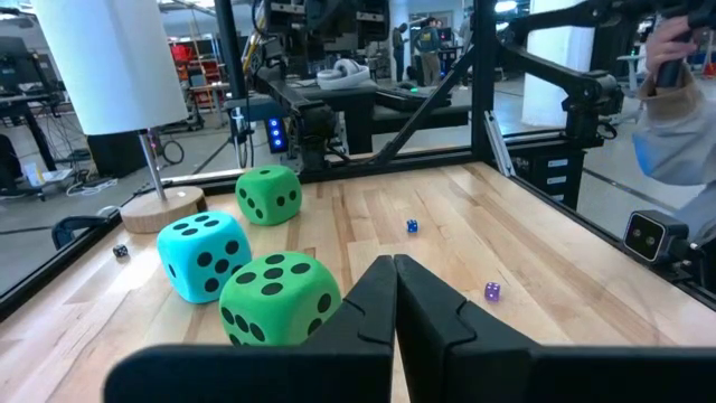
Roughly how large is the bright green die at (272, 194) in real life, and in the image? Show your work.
Real size ≈ 10.6 cm
Edges: (238, 203), (300, 187)
Size in pixels = √((300 − 238)² + (203 − 187)²) = 64 px
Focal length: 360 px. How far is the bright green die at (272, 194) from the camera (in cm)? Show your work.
Distance = focal length × real size / size in pixels = 360 × 10.6 / 64 = 59.6 cm
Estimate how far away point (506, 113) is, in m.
4.120
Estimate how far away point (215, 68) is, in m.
4.856
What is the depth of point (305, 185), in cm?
75.0
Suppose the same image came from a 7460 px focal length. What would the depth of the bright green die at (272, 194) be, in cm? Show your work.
Distance = focal length × real size / size in pixels = 7460 × 10.6 / 64 = 1235.6 cm
